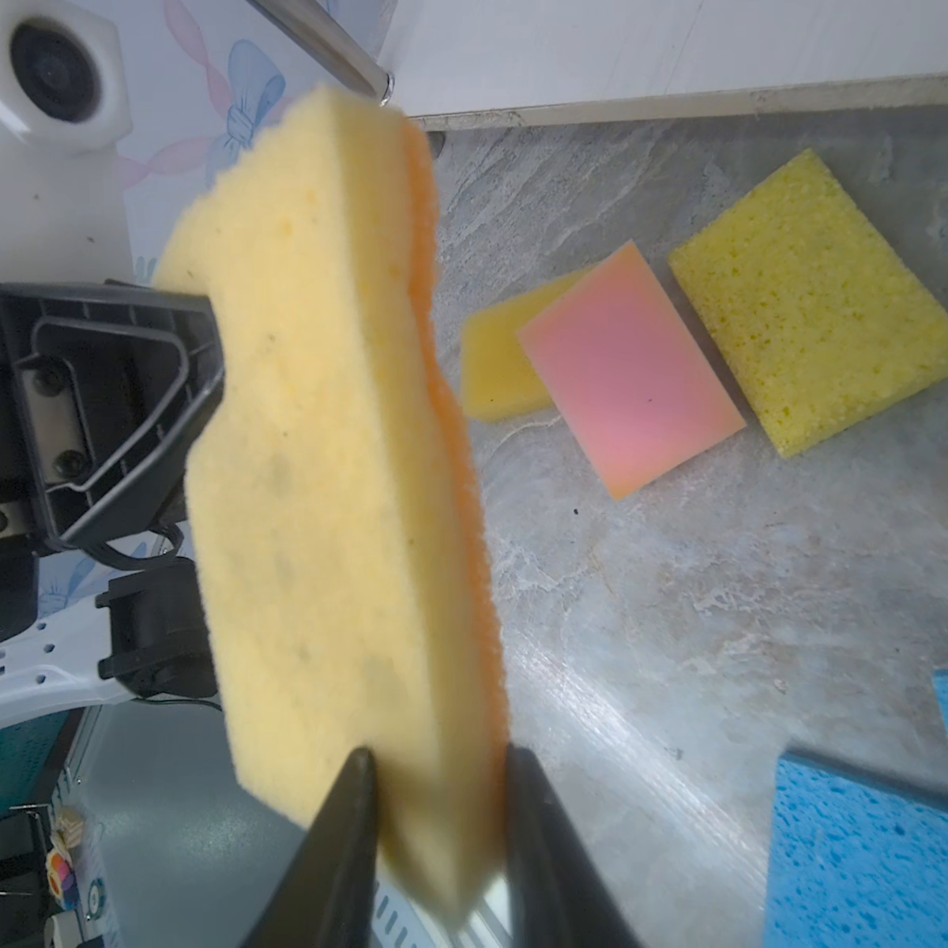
what length is the pale yellow sponge seen at x=837, y=337
Answer in inches. Answer: The longest side of the pale yellow sponge seen at x=837, y=337 is approximately 4.7 in.
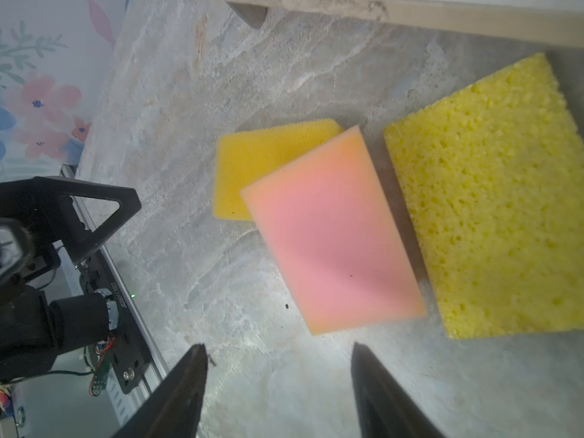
what length is the pale sponge seen at x=317, y=206
Answer in inches. Answer: The longest side of the pale sponge seen at x=317, y=206 is approximately 3.9 in.
